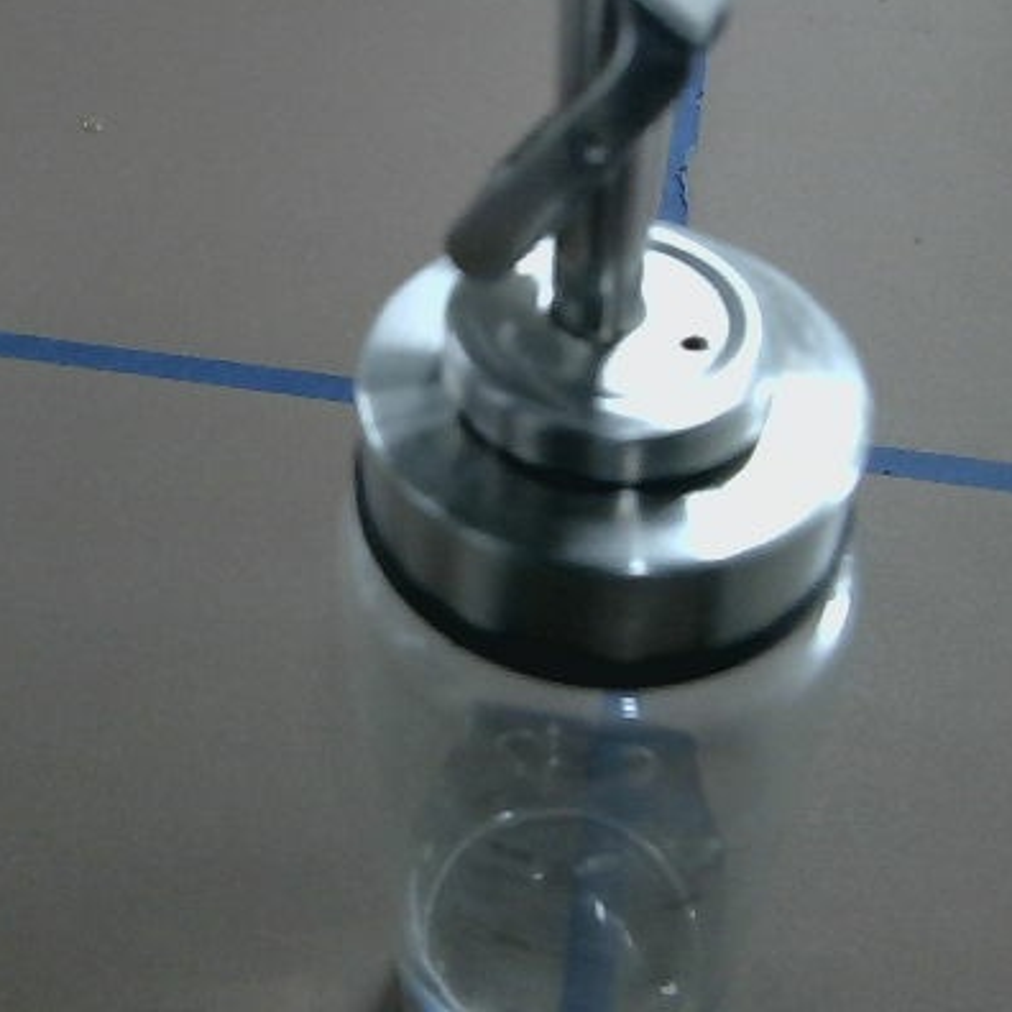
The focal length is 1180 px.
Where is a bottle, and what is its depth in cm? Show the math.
Position in the image: (614, 412)
Edge pixels: (361, 431), (864, 457)
Size in pixels = √((864 - 361)² + (457 - 431)²) = 504 px
Actual size ≈ 4.9 cm
Distance = focal length · actual size / size in pixels = 1180 · 4.9 / 504 = 11.5 cm
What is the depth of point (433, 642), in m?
0.12
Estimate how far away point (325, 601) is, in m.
0.29
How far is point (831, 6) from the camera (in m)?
0.50
